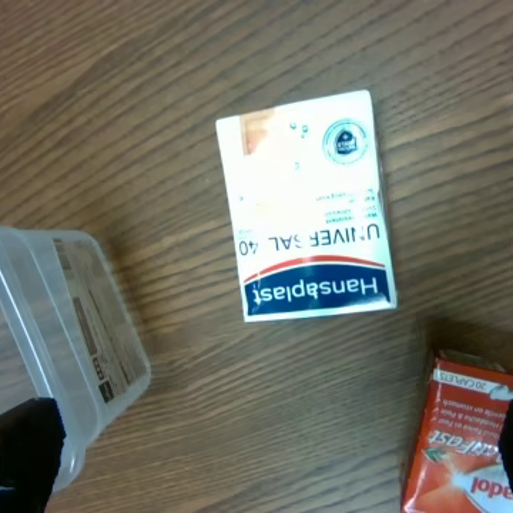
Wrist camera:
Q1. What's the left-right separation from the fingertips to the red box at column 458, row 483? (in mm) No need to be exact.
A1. right: 93

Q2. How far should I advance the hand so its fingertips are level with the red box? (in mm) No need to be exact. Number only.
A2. 94

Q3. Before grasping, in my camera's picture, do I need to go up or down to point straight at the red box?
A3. down

